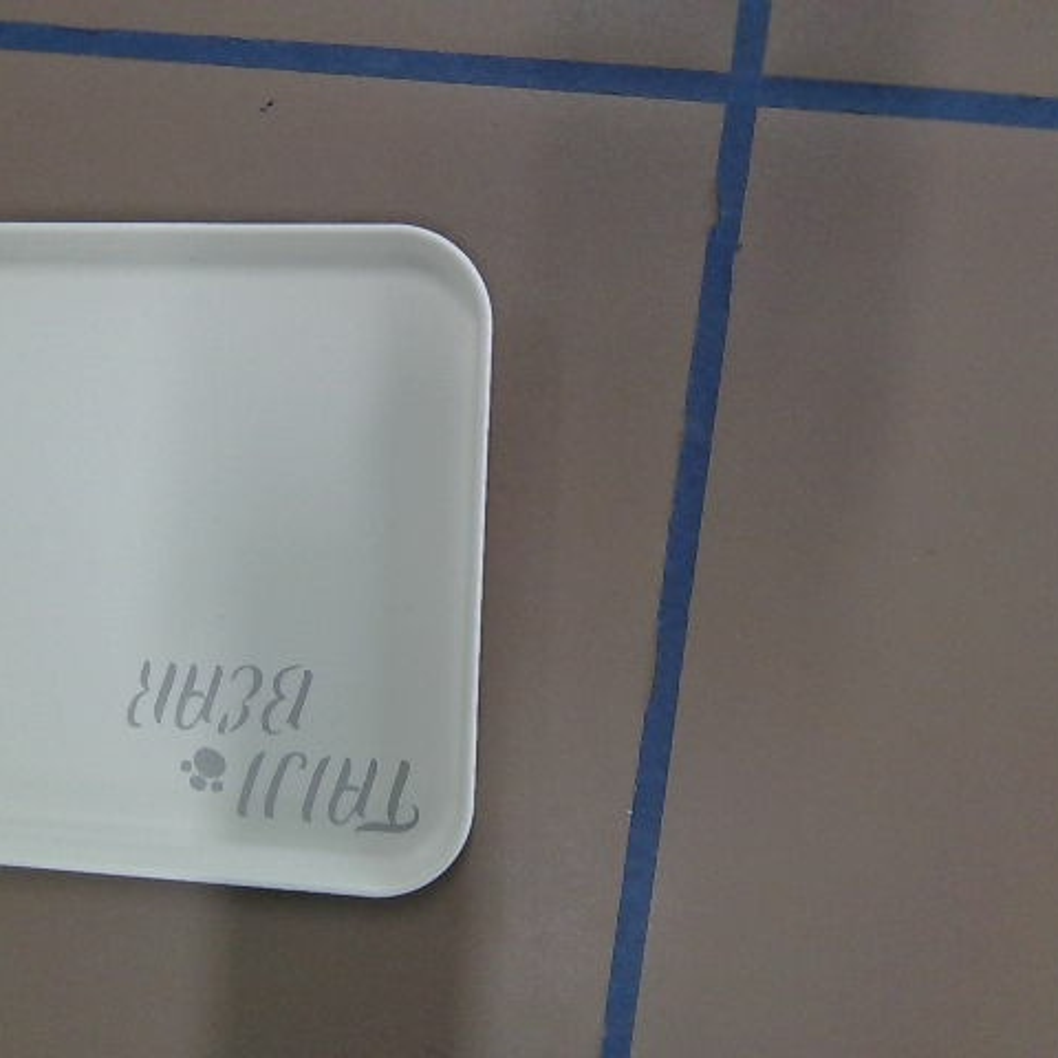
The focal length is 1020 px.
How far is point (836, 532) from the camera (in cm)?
33.3
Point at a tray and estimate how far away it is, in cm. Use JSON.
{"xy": [117, 497], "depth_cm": 35.8}
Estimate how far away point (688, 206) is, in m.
0.336
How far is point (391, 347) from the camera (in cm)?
34.6
